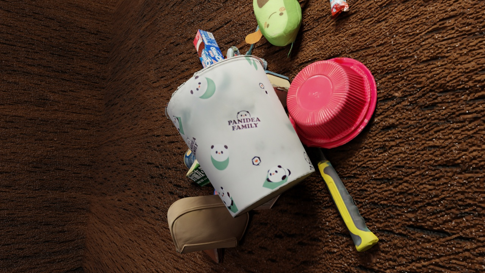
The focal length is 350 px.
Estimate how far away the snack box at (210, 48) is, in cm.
117.1
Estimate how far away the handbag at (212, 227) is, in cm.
90.1
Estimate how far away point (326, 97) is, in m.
0.649
